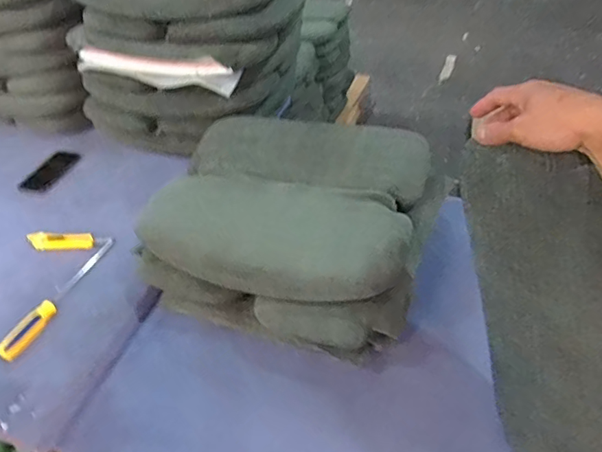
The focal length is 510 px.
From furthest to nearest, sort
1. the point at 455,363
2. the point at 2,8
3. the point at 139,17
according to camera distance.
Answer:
the point at 2,8, the point at 139,17, the point at 455,363

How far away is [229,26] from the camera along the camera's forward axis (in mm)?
1008

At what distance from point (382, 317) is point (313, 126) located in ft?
1.503

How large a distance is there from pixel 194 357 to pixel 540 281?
0.548m

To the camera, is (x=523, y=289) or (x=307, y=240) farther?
(x=307, y=240)

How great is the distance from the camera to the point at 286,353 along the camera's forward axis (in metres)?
0.834

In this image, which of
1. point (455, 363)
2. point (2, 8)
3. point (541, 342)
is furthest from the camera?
point (2, 8)

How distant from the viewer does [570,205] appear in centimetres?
48.6

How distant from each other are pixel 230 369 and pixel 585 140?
23.84 inches

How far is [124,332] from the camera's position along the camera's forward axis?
0.874m

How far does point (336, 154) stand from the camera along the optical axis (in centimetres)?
98.3

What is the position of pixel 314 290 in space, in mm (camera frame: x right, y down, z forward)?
(18, 95, 751)

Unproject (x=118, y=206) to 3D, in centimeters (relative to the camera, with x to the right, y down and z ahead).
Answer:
(-42.1, -4.5, 115.3)

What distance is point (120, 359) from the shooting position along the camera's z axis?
2.751ft

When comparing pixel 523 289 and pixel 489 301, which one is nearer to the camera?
pixel 523 289

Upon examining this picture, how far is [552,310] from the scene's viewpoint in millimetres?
540

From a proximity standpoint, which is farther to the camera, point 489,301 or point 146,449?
point 146,449

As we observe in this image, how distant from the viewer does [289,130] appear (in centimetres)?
105.0

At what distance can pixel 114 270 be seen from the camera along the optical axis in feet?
3.164

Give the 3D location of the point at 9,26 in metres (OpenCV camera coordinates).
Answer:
(-0.710, -0.485, 1.215)

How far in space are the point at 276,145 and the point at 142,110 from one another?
1.185 feet

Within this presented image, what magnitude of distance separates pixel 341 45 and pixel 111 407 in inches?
83.88

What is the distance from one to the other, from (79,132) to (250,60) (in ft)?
1.869
